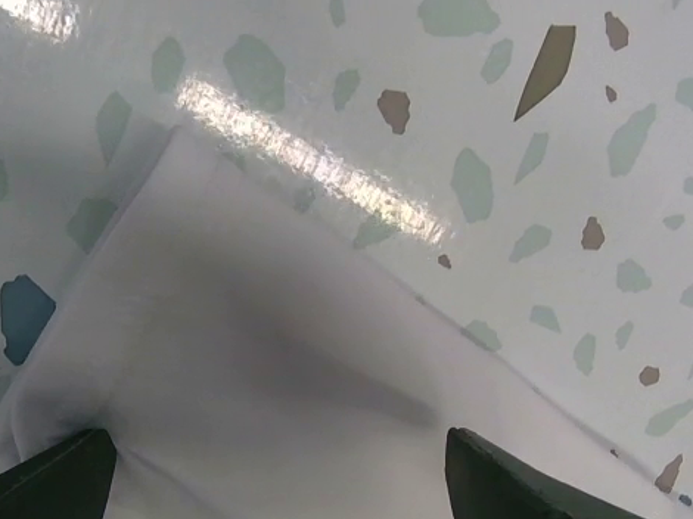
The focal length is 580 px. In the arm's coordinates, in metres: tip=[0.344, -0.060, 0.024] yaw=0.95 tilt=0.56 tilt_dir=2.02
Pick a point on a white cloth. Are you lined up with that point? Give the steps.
White cloth: pixel (276, 391)
Where the gripper would land: (262, 415)
Offset right in the picture ~ 0.004 m
Offset up in the picture ~ 0.007 m
Picture right, in the arm's axes = (cos(yaw), sin(yaw)) = (cos(0.95), sin(0.95)) = (0.582, 0.813)
Picture up, in the arm's axes = (-sin(yaw), cos(yaw)) = (-0.813, 0.582)
Move = offset right * picture right + offset up * picture up = 0.004 * (0.582, 0.813) + 0.007 * (-0.813, 0.582) = (-0.003, 0.007) m
Target = tip + move = (0.344, -0.060) + (-0.003, 0.007) = (0.341, -0.053) m
Length of the move = sqrt((-0.003)**2 + 0.007**2) = 0.008 m
Lined up (within 0.02 m)? 0.008 < 0.02, so yes
